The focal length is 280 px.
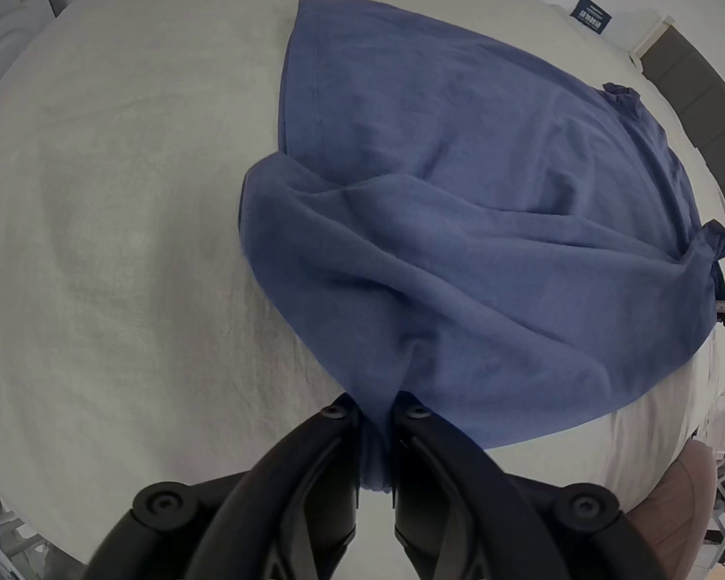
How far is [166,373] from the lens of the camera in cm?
10.1

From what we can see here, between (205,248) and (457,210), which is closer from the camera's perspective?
(205,248)

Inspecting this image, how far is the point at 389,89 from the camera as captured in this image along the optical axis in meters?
0.142

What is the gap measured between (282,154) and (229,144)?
1.22 inches

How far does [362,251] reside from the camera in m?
0.110

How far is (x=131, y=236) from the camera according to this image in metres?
0.107

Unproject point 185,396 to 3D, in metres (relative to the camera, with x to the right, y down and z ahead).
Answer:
(-0.077, 0.047, 0.101)

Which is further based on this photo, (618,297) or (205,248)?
(618,297)

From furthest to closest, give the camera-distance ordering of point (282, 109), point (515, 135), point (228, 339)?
point (515, 135) > point (282, 109) > point (228, 339)

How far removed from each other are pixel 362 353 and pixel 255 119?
133mm

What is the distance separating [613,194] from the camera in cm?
15.8

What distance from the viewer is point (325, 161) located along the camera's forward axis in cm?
12.9

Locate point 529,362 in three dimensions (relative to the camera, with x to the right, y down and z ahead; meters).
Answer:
(0.085, 0.038, 0.123)

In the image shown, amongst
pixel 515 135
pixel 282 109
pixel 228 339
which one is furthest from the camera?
pixel 515 135

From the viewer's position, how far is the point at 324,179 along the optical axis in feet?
0.412

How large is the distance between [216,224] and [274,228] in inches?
1.26

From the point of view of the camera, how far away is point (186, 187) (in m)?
0.116

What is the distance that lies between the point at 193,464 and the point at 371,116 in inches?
7.80

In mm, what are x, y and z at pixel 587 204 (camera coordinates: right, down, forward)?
(165, -61, 153)

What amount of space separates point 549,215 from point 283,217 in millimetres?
156

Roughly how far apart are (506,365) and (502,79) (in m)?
0.213

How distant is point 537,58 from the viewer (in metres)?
0.174
